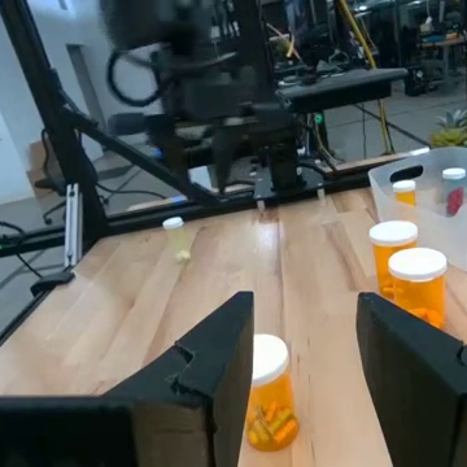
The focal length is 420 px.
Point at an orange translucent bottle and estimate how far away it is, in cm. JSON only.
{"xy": [417, 263], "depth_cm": 33.8}
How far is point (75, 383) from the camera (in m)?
0.389
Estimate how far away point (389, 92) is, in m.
1.170
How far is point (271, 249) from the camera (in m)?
0.578
